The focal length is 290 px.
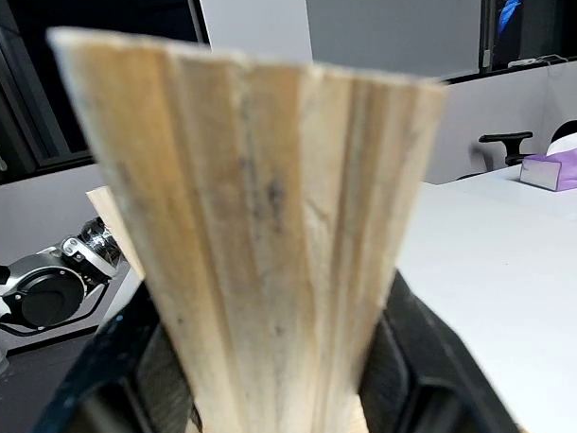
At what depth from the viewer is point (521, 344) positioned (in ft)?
0.90

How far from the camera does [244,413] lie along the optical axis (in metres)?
0.07

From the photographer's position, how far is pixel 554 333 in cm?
27.9

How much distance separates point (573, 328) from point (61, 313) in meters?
0.54

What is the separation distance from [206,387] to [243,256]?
0.04m

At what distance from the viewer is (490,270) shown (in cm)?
38.6

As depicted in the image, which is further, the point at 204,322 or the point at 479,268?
the point at 479,268

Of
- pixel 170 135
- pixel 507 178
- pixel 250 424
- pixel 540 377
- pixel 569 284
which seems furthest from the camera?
pixel 507 178

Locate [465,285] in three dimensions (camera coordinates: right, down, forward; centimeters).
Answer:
(22.8, 9.0, 36.8)

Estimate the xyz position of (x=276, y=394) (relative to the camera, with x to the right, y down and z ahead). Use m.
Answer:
(-0.003, 0.042, 0.065)

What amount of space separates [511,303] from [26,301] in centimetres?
53.0

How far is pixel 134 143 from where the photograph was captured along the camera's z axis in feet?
0.15

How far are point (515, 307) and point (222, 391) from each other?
376 millimetres

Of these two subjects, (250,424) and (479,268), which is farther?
(479,268)

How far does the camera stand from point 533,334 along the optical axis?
11.12 inches

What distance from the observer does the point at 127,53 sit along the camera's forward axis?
0.04 metres

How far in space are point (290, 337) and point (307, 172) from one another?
34mm

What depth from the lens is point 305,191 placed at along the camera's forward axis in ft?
0.17

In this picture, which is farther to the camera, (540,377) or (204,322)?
(540,377)

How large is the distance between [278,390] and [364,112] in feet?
0.20

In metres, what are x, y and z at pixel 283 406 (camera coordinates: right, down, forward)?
(-0.001, 0.046, 0.067)

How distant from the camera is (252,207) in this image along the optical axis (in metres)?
0.05

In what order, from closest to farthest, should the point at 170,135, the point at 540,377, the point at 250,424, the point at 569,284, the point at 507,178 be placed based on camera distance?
the point at 170,135, the point at 250,424, the point at 540,377, the point at 569,284, the point at 507,178
